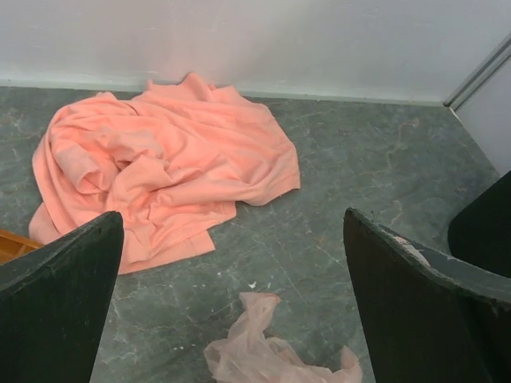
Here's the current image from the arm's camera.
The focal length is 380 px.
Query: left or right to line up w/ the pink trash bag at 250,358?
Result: right
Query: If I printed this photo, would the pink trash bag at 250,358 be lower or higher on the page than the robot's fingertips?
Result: lower
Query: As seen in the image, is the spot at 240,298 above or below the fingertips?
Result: below
